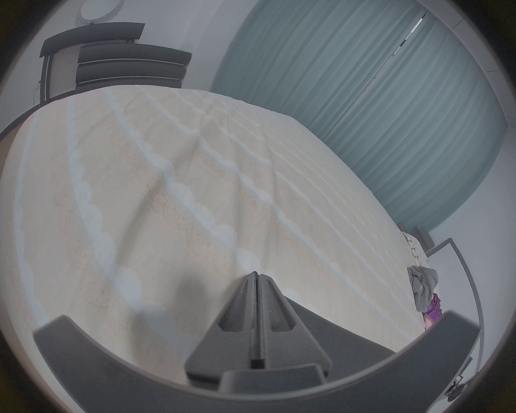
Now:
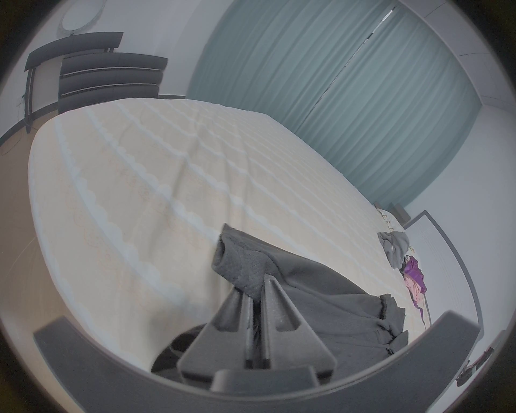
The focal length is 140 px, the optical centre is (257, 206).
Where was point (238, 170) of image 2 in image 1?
[258, 193]
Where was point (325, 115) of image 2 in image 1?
[355, 125]
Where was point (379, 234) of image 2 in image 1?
[409, 269]
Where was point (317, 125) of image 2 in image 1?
[345, 135]
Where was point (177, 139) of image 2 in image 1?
[165, 137]
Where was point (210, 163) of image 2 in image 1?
[210, 181]
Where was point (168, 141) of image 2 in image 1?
[148, 140]
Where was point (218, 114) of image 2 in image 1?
[238, 110]
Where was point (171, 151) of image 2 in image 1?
[144, 156]
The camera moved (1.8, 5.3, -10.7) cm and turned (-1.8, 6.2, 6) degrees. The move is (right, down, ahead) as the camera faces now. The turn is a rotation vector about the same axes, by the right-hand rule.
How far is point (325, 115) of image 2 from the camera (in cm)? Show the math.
Match in image 1: (355, 125)
Lens distortion: too large to triangulate
Depth by eye ≈ 120.7 cm
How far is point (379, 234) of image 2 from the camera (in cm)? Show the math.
Match in image 1: (409, 269)
Lens distortion: too large to triangulate
Depth by eye ≈ 56.7 cm
